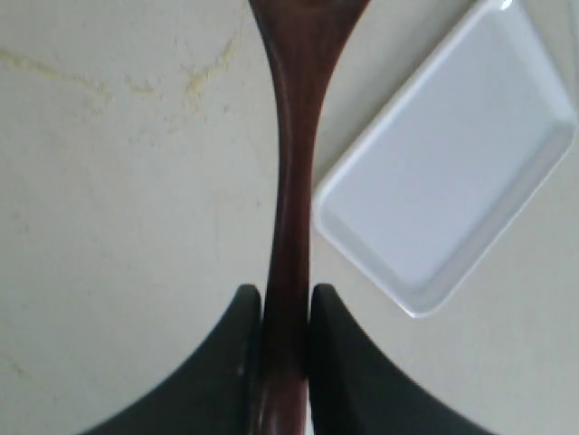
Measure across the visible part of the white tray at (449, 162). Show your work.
Physical size: about 25.6 cm
Opposite edges: (360, 268), (544, 49)
Size in pixels = sqrt((544 - 360)^2 + (268 - 49)^2) = 286 px
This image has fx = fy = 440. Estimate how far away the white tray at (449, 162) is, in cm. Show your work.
Depth = focal length * physical size / size in pixels = 440 * 25.6 / 286 = 39.4 cm
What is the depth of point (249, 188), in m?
0.321
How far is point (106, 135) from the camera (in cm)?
27.1
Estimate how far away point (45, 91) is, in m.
0.253
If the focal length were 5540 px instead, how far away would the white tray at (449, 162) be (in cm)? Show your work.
Depth = focal length * physical size / size in pixels = 5540 * 25.6 / 286 = 495.9 cm
